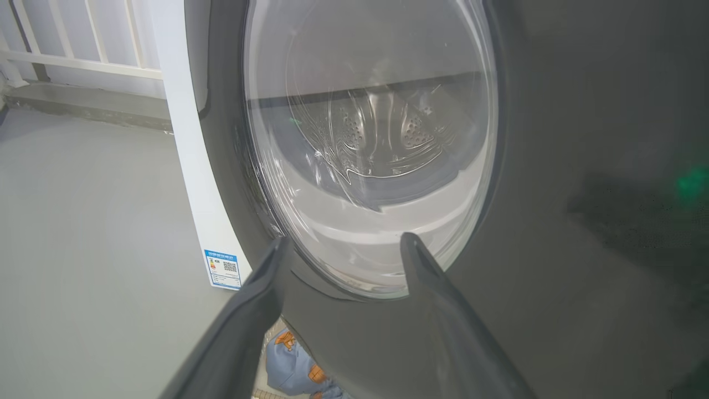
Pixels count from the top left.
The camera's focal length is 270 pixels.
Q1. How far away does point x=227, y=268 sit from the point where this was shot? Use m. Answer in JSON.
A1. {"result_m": 0.550}

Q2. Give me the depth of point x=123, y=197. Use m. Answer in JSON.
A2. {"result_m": 0.825}

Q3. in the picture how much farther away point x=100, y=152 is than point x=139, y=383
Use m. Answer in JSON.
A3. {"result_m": 0.561}

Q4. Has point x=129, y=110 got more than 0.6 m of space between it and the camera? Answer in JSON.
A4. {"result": true}

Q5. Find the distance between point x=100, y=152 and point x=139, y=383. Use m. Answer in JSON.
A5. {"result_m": 0.947}

